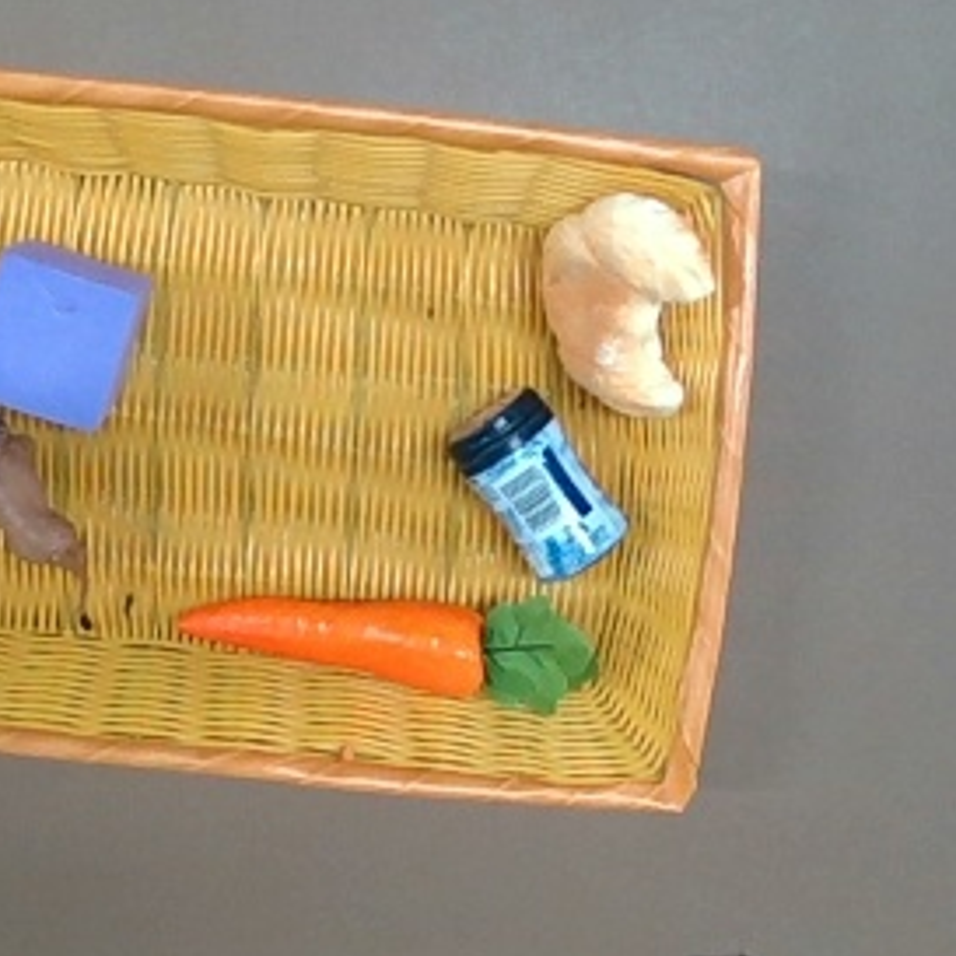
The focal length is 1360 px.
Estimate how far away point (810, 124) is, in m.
0.608
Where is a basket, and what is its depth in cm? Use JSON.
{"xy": [341, 253], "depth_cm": 61.2}
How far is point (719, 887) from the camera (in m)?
0.668
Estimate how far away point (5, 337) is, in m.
0.558
